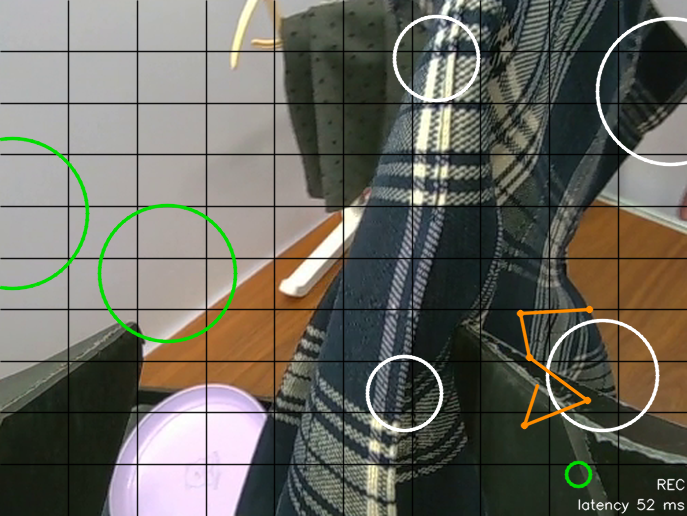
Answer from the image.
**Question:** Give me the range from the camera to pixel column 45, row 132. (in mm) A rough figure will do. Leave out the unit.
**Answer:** 551

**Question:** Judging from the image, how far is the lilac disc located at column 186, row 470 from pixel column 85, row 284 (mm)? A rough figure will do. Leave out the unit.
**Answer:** 260

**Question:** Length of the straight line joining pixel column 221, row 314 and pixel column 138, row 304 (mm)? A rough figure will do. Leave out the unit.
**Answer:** 118

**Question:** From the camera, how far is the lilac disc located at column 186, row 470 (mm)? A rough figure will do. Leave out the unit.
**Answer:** 610

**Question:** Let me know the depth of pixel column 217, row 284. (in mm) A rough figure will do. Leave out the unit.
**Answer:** 807

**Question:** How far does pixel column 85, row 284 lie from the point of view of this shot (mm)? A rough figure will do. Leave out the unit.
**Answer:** 661

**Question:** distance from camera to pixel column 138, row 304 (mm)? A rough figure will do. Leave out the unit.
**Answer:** 728

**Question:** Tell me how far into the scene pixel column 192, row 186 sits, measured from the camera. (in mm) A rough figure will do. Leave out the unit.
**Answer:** 701

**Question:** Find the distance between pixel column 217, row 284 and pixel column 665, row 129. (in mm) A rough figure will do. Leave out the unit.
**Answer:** 667

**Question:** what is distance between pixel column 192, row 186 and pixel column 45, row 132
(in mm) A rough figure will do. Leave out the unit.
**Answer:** 194

